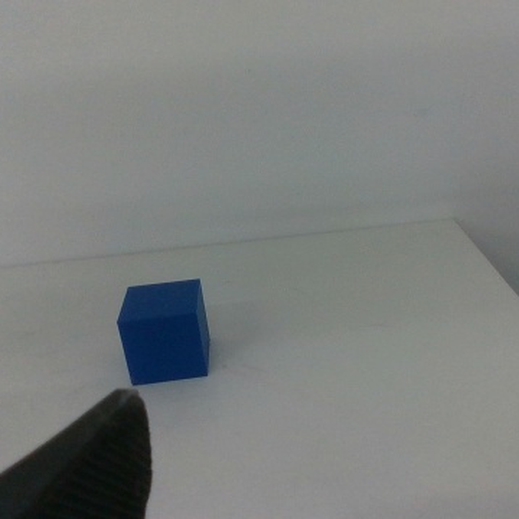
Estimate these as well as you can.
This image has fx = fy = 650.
Relative to the gripper, the blue cube is on the left.
